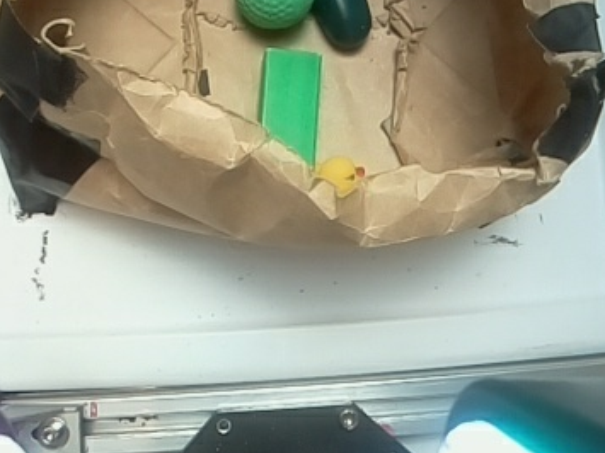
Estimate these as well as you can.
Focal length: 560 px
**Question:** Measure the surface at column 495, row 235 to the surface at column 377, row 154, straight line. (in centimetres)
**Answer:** 8.1

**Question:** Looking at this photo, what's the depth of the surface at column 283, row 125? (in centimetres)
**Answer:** 29.0

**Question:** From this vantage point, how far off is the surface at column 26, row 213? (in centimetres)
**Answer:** 28.9

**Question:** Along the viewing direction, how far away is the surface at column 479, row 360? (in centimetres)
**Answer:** 31.9

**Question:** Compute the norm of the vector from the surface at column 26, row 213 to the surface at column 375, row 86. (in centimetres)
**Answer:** 20.3

